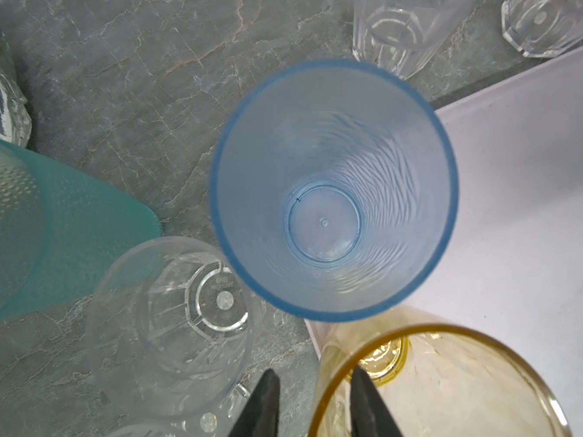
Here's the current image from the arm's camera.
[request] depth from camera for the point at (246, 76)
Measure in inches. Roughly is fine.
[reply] ~10 inches
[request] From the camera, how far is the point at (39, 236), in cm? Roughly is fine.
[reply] ~14 centimetres
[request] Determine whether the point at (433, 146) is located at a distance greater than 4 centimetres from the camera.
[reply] Yes
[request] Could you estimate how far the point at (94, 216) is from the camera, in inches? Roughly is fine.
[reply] ~7 inches
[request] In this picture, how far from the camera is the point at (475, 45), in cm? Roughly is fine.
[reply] ~24 centimetres
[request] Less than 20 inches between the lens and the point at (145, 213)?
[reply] Yes
